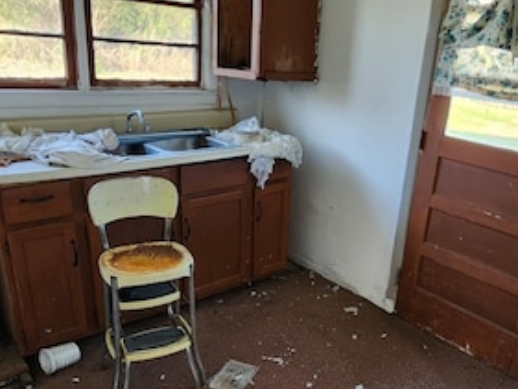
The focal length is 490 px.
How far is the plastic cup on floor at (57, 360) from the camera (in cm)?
225.0
